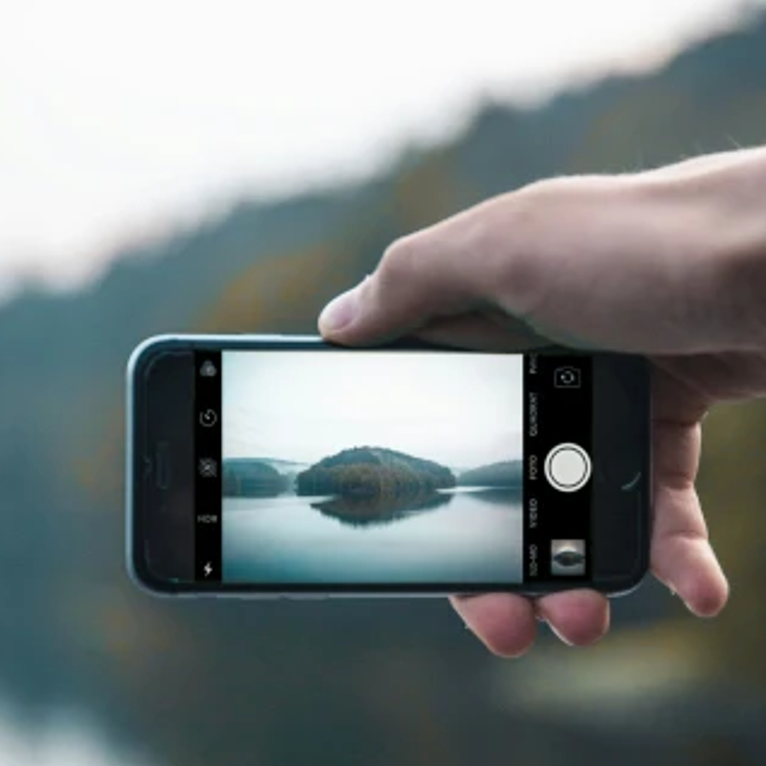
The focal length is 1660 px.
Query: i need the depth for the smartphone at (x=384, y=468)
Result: 443 millimetres
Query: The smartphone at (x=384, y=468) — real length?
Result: 138 millimetres
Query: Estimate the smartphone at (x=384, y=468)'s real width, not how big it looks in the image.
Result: 65 millimetres
